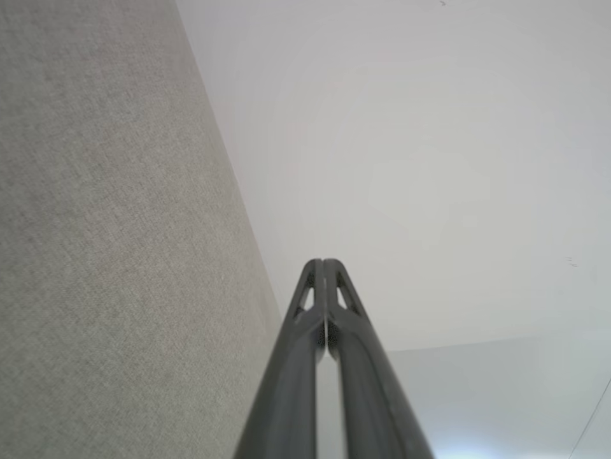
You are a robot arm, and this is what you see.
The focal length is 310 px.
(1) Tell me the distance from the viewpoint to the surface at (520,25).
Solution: About 16.0 in
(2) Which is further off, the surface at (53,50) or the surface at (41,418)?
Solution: The surface at (53,50)
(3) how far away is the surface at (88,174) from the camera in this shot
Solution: About 7.4 in
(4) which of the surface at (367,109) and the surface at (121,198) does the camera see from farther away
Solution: The surface at (367,109)
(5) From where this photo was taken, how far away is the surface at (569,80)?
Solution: About 16.8 in
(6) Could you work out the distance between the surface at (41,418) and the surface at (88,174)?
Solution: About 5.0 in
